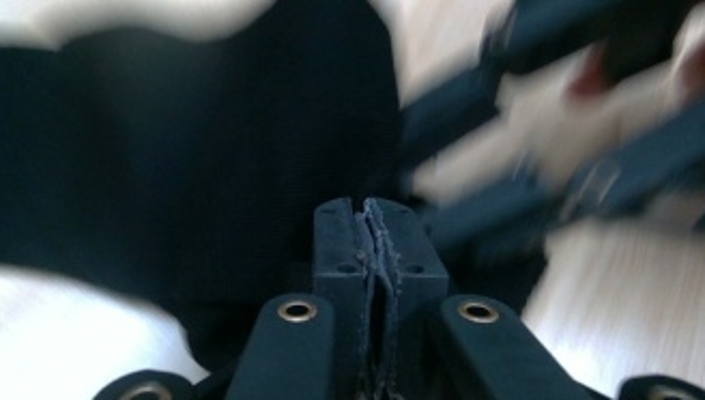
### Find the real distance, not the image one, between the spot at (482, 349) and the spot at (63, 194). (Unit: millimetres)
Around 110mm.

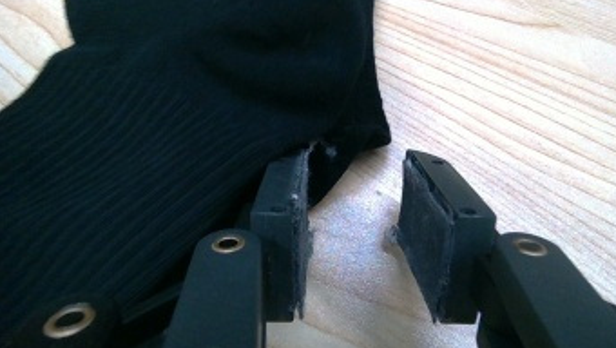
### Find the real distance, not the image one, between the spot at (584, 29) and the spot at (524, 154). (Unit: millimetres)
Around 63mm.

